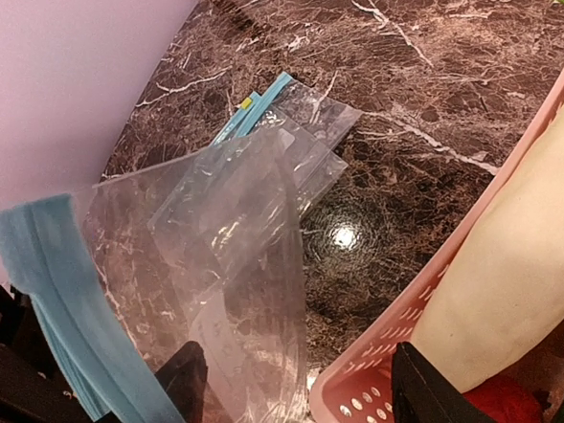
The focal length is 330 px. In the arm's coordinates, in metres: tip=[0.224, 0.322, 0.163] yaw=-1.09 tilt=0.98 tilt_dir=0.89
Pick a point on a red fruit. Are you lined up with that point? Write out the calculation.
Red fruit: at (499, 398)
Spot straight below the gripper: (298, 360)
Error right in the image ≈ 0.062 m
Error up in the image ≈ -0.034 m
Image right, in the arm's axes = (cos(yaw), sin(yaw)) = (cos(-1.09), sin(-1.09)) = (0.462, -0.887)
Image up, in the arm's axes = (-sin(yaw), cos(yaw)) = (0.887, 0.462)
Move = error right × image right + error up × image up = 0.062 × (0.462, -0.887) + (-0.034) × (0.887, 0.462) = (-0.002, -0.071) m
New position = tip + move = (0.224, 0.322) + (-0.002, -0.071) = (0.222, 0.251) m
Distance to move = √((-0.002)² + (-0.071)²) = 0.071 m
Lined up (within 0.02 m)? 0.071 ≥ 0.02, so no
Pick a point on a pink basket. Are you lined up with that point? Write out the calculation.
Pink basket: at (351, 391)
Spot straight below the gripper: (298, 360)
Error right in the image ≈ -0.023 m (measured in the arm's xy plane; from this camera angle, the point appears right of the landing spot)
Error up in the image ≈ -0.030 m
Image right, in the arm's axes = (cos(yaw), sin(yaw)) = (cos(-1.09), sin(-1.09)) = (0.462, -0.887)
Image up, in the arm's axes = (-sin(yaw), cos(yaw)) = (0.887, 0.462)
Move = error right × image right + error up × image up = -0.023 × (0.462, -0.887) + (-0.030) × (0.887, 0.462) = (-0.037, 0.007) m
New position = tip + move = (0.224, 0.322) + (-0.037, 0.007) = (0.187, 0.329) m
Distance to move = √((-0.037)² + 0.007²) = 0.038 m
Lined up (within 0.02 m)? 0.038 ≥ 0.02, so no
